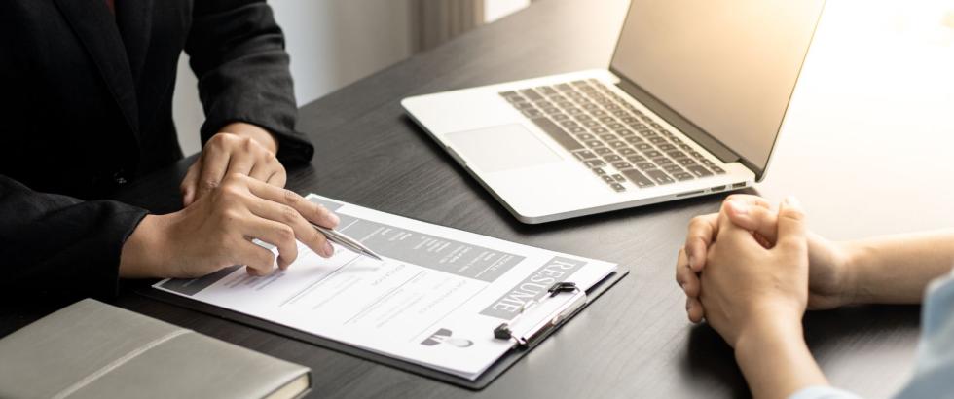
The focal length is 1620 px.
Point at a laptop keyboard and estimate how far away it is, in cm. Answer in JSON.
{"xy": [611, 135], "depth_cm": 149.1}
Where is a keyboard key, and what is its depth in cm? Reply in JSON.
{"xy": [558, 133], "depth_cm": 150.5}
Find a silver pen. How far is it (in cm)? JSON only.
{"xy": [347, 241], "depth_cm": 128.8}
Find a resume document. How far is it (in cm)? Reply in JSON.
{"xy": [403, 291], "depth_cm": 123.5}
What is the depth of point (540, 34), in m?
1.836
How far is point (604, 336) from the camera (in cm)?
118.7
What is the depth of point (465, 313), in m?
1.198
